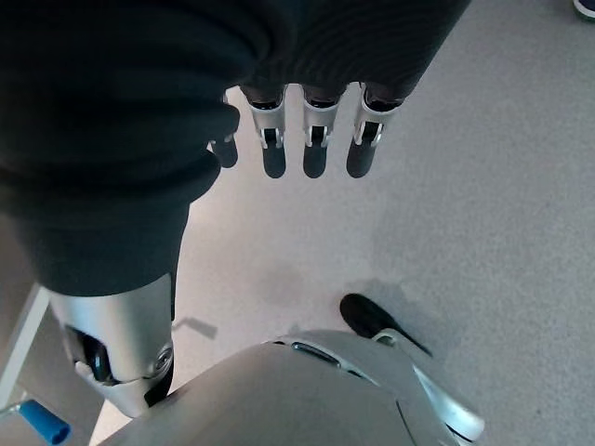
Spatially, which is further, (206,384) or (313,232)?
(313,232)

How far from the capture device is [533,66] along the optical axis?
0.640 meters

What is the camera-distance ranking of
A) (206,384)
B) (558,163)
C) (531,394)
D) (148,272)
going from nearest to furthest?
(148,272), (206,384), (531,394), (558,163)

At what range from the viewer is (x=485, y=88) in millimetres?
656

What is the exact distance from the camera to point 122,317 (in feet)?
0.290

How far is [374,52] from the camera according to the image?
8.2 cm

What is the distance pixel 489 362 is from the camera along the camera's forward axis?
0.543 metres

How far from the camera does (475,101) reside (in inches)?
25.78

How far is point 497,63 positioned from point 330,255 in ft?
1.885

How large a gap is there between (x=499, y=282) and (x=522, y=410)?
0.225 meters

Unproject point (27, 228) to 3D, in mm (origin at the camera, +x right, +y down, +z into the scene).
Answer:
(-56, -2, 64)

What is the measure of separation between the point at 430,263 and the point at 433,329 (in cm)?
13.0

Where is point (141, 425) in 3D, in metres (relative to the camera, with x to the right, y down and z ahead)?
(-0.045, 0.060, 0.093)

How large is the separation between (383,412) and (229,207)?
668 millimetres

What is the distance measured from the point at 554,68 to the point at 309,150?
30.71 inches

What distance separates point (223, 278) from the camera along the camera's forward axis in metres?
0.693

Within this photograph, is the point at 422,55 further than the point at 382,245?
No

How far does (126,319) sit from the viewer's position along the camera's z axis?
3.52 inches

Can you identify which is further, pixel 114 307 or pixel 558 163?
pixel 558 163

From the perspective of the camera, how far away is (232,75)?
67 mm

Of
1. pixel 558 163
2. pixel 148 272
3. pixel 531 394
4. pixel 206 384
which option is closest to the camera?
pixel 148 272

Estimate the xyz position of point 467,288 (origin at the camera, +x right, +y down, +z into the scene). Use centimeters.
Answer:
(35.7, 10.0, 57.8)

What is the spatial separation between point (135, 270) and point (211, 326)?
638mm
